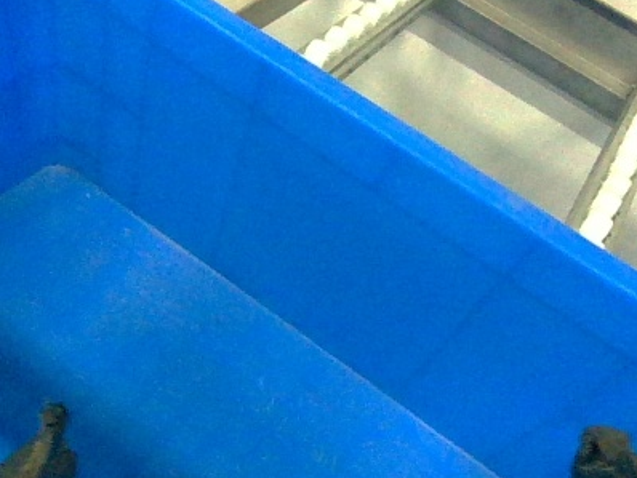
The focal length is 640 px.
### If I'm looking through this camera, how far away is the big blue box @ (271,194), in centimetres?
33.2 centimetres

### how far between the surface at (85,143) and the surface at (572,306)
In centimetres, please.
28.9 centimetres

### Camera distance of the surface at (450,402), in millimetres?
354 millimetres

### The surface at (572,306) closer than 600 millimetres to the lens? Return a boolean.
true

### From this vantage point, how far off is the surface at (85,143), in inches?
15.4 inches

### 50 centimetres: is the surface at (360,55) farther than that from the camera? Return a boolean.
true

